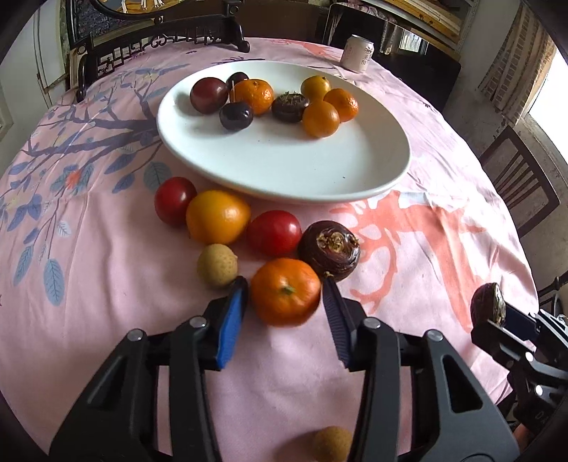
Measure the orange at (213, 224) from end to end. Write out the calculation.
Actual span: about 3.2 cm
Endpoints: (205, 244), (227, 192)
Apparent span = sqrt((227 - 205)^2 + (244 - 192)^2) = 56 px
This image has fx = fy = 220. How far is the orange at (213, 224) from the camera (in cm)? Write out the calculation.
Distance from the camera = focal length * actual span / apparent span = 220 * 3.2 / 56 = 12.6 cm
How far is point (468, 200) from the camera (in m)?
0.216
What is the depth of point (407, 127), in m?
0.274
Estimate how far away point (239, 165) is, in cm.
16.6
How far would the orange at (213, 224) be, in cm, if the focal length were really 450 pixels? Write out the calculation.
Distance from the camera = focal length * actual span / apparent span = 450 * 3.2 / 56 = 25.7 cm
